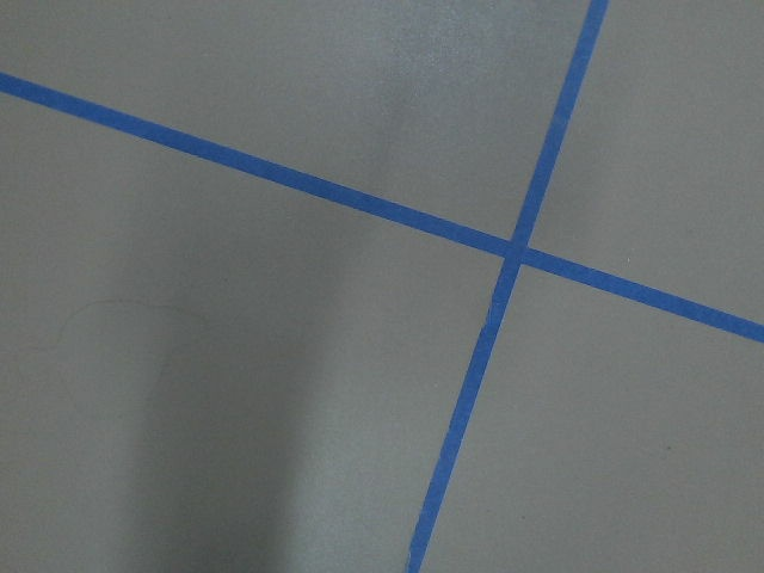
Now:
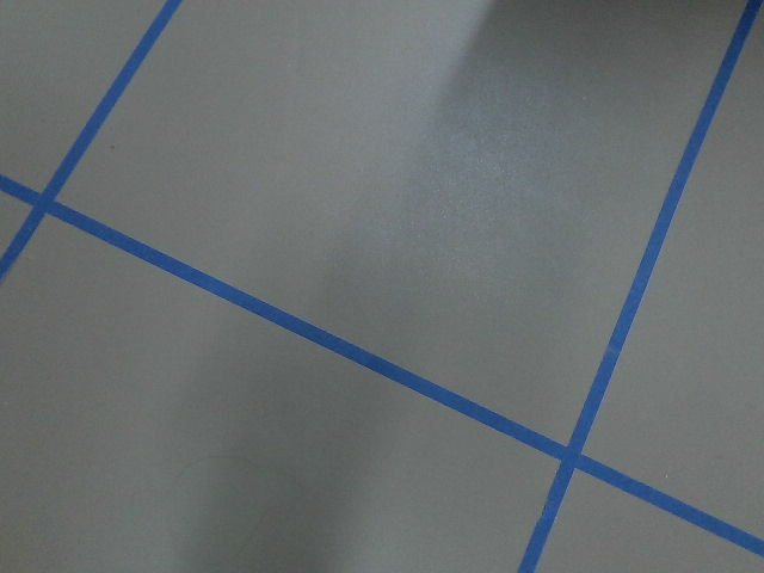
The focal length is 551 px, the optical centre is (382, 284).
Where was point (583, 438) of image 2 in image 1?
[528, 229]
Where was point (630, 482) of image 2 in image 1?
[587, 272]
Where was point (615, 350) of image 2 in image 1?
[562, 120]
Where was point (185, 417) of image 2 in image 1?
[58, 261]
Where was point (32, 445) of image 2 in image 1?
out of view
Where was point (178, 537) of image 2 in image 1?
[78, 393]
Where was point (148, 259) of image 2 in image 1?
out of view
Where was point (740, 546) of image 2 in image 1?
[715, 327]
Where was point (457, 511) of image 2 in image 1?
[389, 327]
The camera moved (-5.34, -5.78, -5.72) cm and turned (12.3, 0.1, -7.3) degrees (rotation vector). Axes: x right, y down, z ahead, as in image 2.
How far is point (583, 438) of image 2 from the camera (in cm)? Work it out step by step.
In image 1: (528, 229)
Lens distortion: small
With the camera's turn undone = (528, 229) rotated by (-12.3, -0.1, 7.3) degrees = (526, 367)
Disparity in y = 367 - 438 = -71 px
Pixels from centre = 367 - 284 = 83 px
Depth = (focal length · move down - pixels from centre · move ahead) / disparity = (551 · (-5.78) - 83 · (-5.72)) / (-71) = (-3184.78 - (-474.76)) / (-71) = -2710.02 / (-71) = 38.2 cm
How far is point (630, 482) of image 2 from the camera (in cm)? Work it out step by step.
In image 1: (587, 272)
Lens distortion: small
With the camera's turn undone = (587, 272) rotated by (-12.3, -0.1, 7.3) degrees = (583, 418)
Disparity in y = 418 - 482 = -64 px
Pixels from centre = 418 - 284 = 134 px
Depth = (focal length · move down - pixels from centre · move ahead) / disparity = (551 · (-5.78) - 134 · (-5.72)) / (-64) = (-3184.78 - (-766.48)) / (-64) = -2418.3 / (-64) = 37.8 cm
